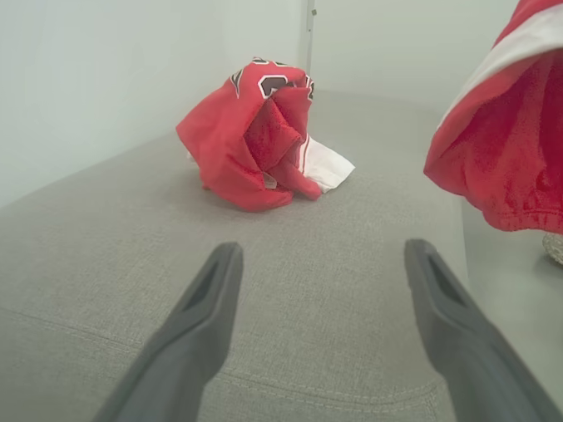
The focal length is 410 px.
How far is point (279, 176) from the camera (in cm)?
43.7
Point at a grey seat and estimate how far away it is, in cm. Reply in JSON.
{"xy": [40, 297], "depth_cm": 33.2}
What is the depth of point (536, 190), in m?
0.272
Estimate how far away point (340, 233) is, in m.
0.411
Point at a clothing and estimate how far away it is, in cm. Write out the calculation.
Position in the image: (261, 160)
Opposite edges: (229, 78), (292, 198)
Size in the image = √((292 − 229)² + (198 − 78)²) = 136 px
Physical size ≈ 14.0 cm
Depth = focal length × physical size / size in the image = 410 × 14.0 / 136 = 42.2 cm
